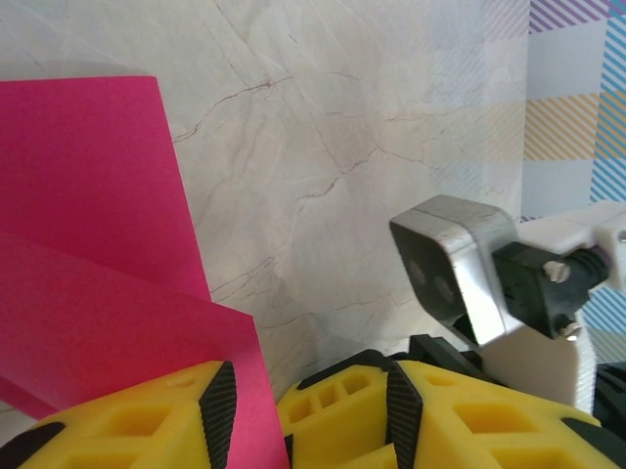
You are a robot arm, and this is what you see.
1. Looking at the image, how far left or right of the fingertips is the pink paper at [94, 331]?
I'd say 4.3cm left.
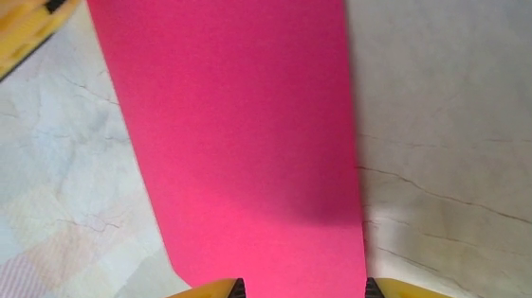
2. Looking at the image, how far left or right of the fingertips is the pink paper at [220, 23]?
I'd say 2.2cm left.
